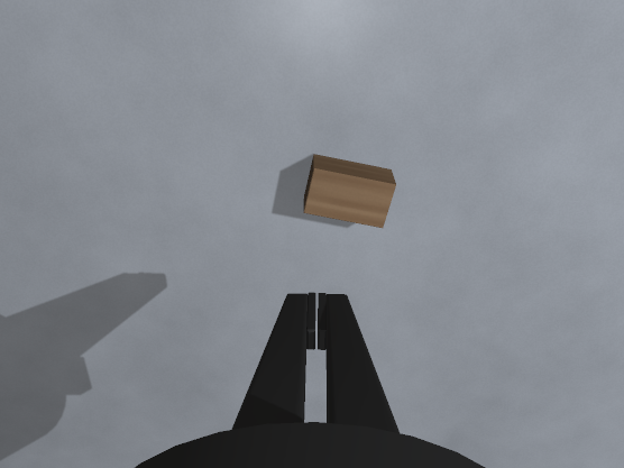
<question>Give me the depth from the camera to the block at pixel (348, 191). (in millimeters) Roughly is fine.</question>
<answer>around 214 mm</answer>
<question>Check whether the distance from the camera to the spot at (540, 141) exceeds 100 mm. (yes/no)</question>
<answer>yes</answer>
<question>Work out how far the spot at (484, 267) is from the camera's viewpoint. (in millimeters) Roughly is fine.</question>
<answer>around 249 mm</answer>
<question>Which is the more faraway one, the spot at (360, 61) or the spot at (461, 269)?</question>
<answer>the spot at (461, 269)</answer>
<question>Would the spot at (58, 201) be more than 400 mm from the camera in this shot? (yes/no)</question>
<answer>no</answer>
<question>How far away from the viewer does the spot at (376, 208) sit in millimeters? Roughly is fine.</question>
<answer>around 217 mm</answer>
